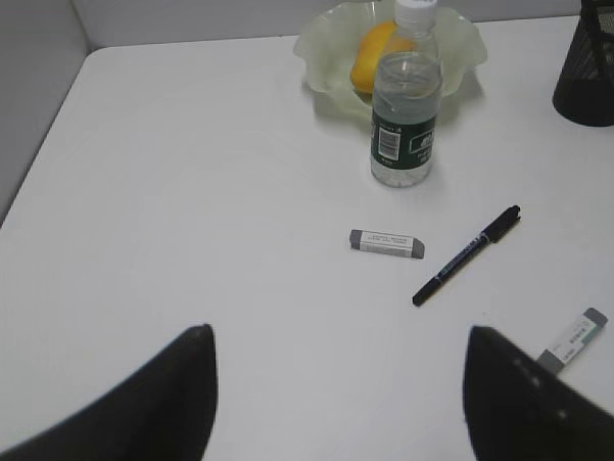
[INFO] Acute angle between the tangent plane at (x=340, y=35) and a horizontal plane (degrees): 59 degrees
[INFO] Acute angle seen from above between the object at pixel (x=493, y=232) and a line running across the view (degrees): 41 degrees
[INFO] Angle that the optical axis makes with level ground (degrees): 49 degrees
